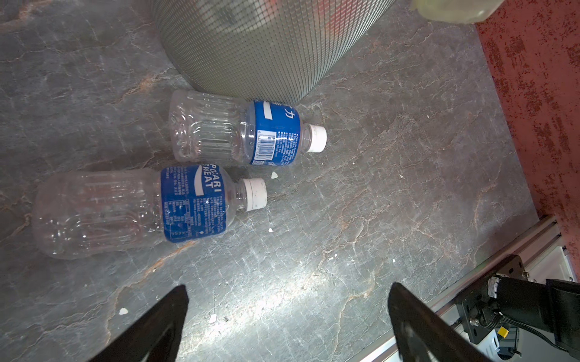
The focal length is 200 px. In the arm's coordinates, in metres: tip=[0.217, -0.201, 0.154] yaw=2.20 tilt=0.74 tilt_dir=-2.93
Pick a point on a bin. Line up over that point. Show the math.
Bin: at (266, 47)
Where the gripper would land: (240, 254)
Offset right in the picture ≈ -0.002 m
Offset up in the picture ≈ 0.156 m
Picture right, in the arm's axes = (cos(yaw), sin(yaw)) = (cos(2.20), sin(2.20)) = (-0.589, 0.808)
Picture up, in the arm's axes = (-sin(yaw), cos(yaw)) = (-0.808, -0.589)
Move = offset right × picture right + offset up × picture up = -0.002 × (-0.589, 0.808) + 0.156 × (-0.808, -0.589) = (-0.125, -0.093) m
New position = tip + move = (0.217, -0.201) + (-0.125, -0.093) = (0.092, -0.294) m
Length of the move = √((-0.125)² + (-0.093)²) = 0.156 m
Lined up before the move (within 0.02 m)? 0.156 ≥ 0.02, so no
